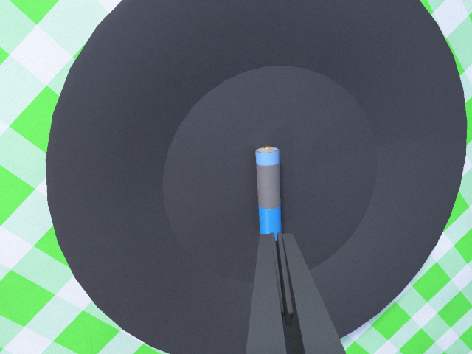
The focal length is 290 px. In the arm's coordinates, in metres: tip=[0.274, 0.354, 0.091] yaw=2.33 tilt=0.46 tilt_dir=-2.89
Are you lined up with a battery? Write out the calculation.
Battery: at (268, 189)
Going straight down, the gripper lands at: (255, 212)
Error right in the image ≈ 0.003 m
Error up in the image ≈ 0.015 m
Image right, in the arm's axes = (cos(yaw), sin(yaw)) = (cos(2.33), sin(2.33)) = (-0.688, 0.725)
Image up, in the arm's axes = (-sin(yaw), cos(yaw)) = (-0.725, -0.688)
Move = error right × image right + error up × image up = 0.003 × (-0.688, 0.725) + 0.015 × (-0.725, -0.688) = (-0.013, -0.008) m
Goal = tip + move = (0.274, 0.354) + (-0.013, -0.008) = (0.261, 0.346) m
Length of the move = √((-0.013)² + (-0.008)²) = 0.015 m
Lined up (within 0.02 m)? 0.015 < 0.02, so yes
